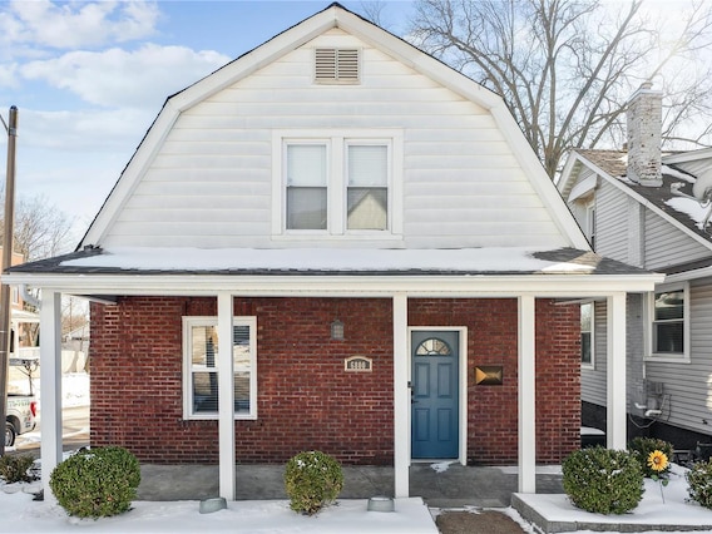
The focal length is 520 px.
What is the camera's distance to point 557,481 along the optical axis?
7.13m

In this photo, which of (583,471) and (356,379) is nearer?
(583,471)

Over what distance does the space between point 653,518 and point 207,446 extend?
5.88 meters

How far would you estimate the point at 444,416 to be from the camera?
8.09 metres

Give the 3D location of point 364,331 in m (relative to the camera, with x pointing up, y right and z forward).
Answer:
(-0.99, 0.12, 7.90)

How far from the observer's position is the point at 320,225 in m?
7.47

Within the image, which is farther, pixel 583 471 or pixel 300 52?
pixel 300 52

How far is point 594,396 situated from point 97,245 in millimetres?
10772

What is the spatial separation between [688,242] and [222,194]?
8.11 meters

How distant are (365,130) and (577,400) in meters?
5.14

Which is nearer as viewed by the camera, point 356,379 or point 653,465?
point 653,465

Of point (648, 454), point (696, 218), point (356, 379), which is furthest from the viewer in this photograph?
point (696, 218)

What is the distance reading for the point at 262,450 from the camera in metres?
7.85

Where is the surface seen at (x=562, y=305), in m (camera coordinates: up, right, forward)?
(-0.58, 3.14, 7.97)

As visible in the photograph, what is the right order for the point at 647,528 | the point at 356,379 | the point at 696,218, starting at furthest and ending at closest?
1. the point at 696,218
2. the point at 356,379
3. the point at 647,528

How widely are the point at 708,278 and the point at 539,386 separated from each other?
142 inches

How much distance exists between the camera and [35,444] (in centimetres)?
1041

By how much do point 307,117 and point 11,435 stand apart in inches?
344

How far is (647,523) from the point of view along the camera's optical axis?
5.41m

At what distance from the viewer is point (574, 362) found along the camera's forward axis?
26.1ft

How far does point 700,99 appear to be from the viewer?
17915 mm

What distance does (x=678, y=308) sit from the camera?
380 inches

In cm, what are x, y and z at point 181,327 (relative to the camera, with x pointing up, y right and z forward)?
(-93, -268, 783)
